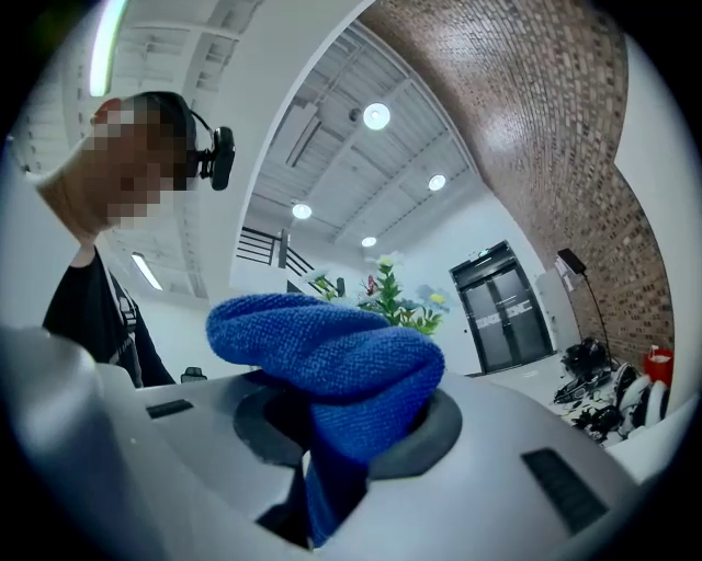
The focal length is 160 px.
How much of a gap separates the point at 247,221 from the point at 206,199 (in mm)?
4437

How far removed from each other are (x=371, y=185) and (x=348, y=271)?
10.983 feet

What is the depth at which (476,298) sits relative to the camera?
4.146 meters

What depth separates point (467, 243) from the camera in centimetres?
453.1

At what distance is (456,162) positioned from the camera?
434.3 cm

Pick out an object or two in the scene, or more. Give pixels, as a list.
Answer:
- cloth [329,351]

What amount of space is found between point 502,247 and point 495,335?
2490 millimetres

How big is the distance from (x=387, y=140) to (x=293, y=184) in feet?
10.067

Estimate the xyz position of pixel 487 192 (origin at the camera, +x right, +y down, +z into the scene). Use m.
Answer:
(4.367, -2.694, 4.078)

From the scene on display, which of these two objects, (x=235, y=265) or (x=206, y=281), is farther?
(x=235, y=265)

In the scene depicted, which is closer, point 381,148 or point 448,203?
point 381,148

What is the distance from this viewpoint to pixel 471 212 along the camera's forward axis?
451.0 cm

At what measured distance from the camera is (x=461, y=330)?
4238 mm

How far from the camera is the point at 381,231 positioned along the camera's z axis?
23.429 feet

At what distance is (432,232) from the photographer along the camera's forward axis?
5.523m

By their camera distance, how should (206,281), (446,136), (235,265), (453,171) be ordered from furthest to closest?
(453,171) → (446,136) → (235,265) → (206,281)

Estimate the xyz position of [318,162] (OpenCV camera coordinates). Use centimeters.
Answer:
(-92.5, -325.5, 416.0)

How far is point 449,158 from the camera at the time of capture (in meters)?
4.211
